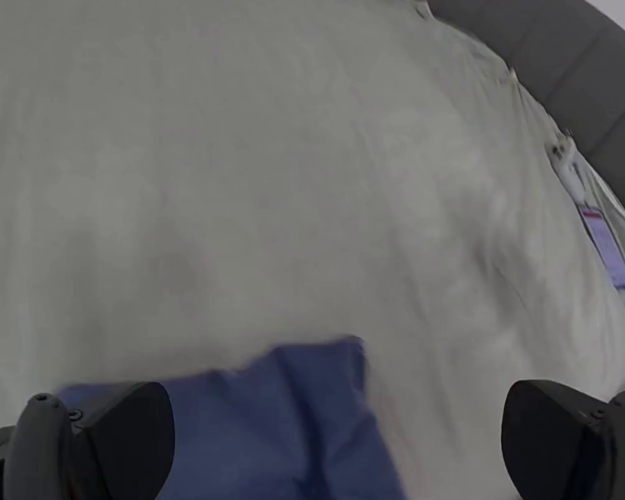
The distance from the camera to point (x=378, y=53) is 54.9 cm.
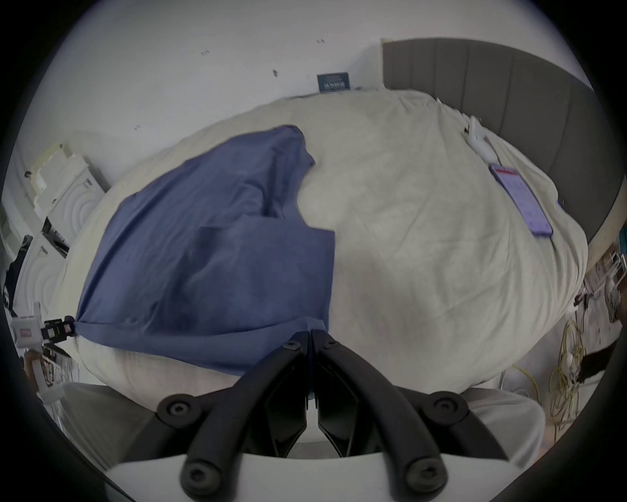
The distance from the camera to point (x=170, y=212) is 27.8 cm.
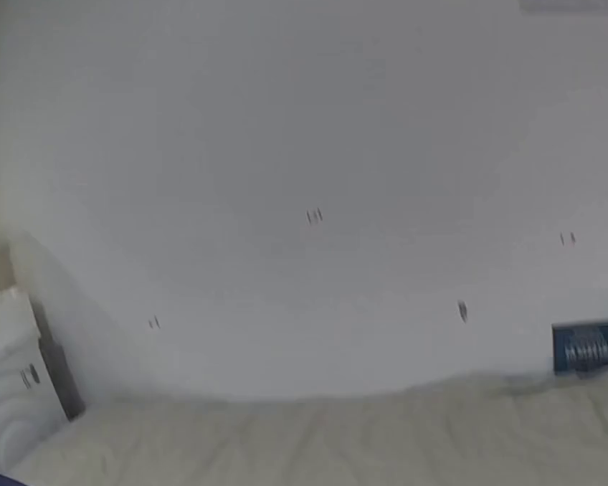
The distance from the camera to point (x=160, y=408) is 123.9 cm.
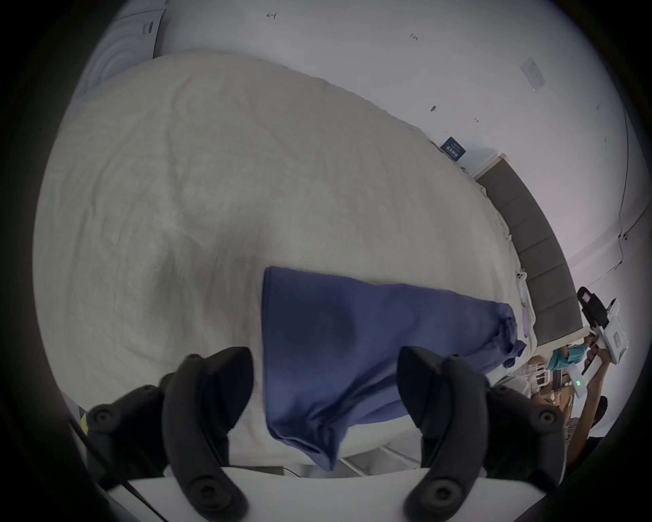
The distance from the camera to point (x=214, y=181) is 18.0 cm.
